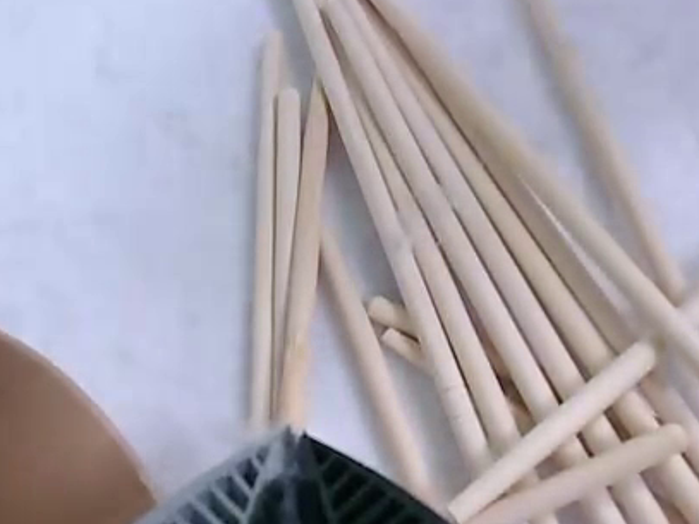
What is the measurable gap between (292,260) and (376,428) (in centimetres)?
4.1

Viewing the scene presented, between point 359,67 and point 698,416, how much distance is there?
0.347ft

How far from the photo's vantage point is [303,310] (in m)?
0.164

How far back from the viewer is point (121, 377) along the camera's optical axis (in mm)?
173

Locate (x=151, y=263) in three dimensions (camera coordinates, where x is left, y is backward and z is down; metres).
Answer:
(0.047, -0.183, 0.000)

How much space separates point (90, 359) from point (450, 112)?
3.95 inches

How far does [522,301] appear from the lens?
0.156m

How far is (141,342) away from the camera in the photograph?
0.175 meters

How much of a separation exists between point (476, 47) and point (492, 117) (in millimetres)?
27

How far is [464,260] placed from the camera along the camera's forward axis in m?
0.162

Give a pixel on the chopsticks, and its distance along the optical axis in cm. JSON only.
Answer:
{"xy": [478, 291], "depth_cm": 15.9}

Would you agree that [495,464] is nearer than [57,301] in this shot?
Yes

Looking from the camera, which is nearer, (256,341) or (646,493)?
(646,493)

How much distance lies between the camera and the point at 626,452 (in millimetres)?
135

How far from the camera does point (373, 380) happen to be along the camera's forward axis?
16.1 centimetres

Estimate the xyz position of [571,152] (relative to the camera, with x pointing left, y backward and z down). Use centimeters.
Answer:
(-5.0, -17.8, -2.5)

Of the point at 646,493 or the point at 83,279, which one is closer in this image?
the point at 646,493

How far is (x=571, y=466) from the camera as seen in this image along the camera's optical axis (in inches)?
5.47
